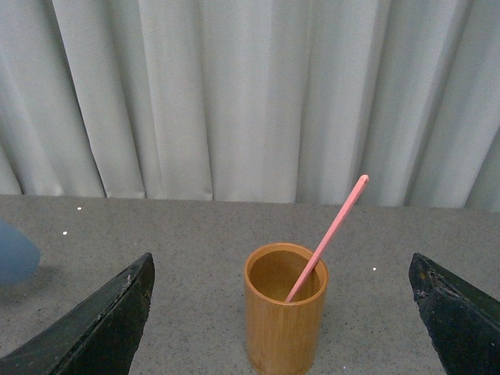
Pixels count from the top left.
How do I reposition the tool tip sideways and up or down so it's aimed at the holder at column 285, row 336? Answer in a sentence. In the plane perpendicular to the gripper's axis, the tool must move to align with the holder by 25 mm right and 198 mm down.
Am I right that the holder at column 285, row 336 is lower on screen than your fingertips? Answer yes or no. Yes.
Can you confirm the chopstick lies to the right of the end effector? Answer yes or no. yes
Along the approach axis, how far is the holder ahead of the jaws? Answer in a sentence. Measured along the approach axis, the fingertips are short of the holder by 111 mm.
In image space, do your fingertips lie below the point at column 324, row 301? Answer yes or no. No.
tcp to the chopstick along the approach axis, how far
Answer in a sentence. The forward distance from the fingertips along the gripper's axis to the chopstick is 167 mm.
